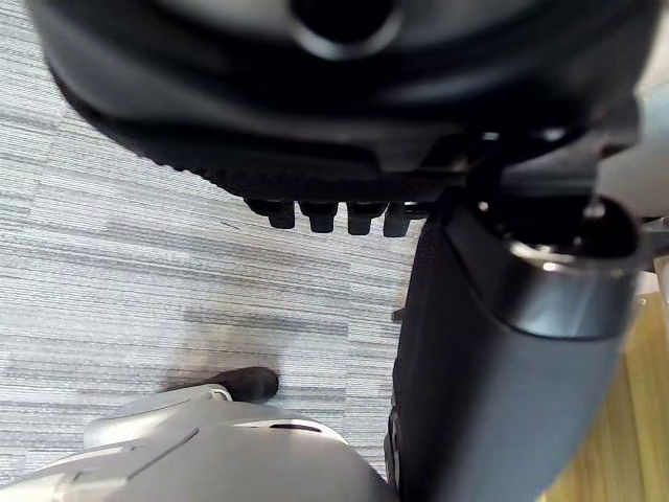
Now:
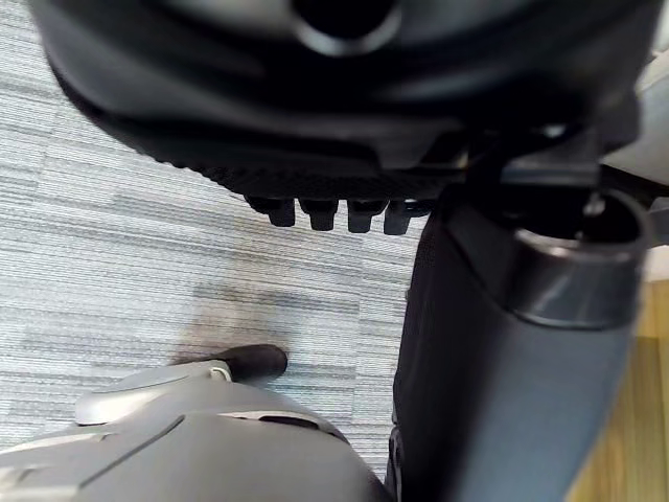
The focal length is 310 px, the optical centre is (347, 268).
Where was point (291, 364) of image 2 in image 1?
[282, 387]
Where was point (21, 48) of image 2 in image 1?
[18, 81]
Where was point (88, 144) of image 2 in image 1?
[83, 173]
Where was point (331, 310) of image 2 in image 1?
[321, 332]
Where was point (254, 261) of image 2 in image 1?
[245, 286]
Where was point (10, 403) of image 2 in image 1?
out of view
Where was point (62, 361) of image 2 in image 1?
[47, 388]
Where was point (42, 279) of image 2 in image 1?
[30, 305]
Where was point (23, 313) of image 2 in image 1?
[9, 340]
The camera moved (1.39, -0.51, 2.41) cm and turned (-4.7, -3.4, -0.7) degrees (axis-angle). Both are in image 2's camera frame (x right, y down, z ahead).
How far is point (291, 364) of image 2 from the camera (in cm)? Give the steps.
In image 1: (282, 387)
Lens distortion: small
Corrected for the turn = (282, 387) rotated by (4.7, 3.4, 0.7) degrees = (301, 357)
Disparity in x = 301 - 291 = 10 px
Pixels from centre = 301 - 347 = -46 px
Depth = (focal length × move right - pixels from centre × move ahead) / disparity = (310 × 1.39 - (-46) × 2.41) / 10 = (430.9 - (-110.86)) / 10 = 541.76 / 10 = 54.2 cm
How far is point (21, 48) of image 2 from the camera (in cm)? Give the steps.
In image 1: (18, 81)
Lens distortion: too large to triangulate
Depth ≈ 47.9 cm
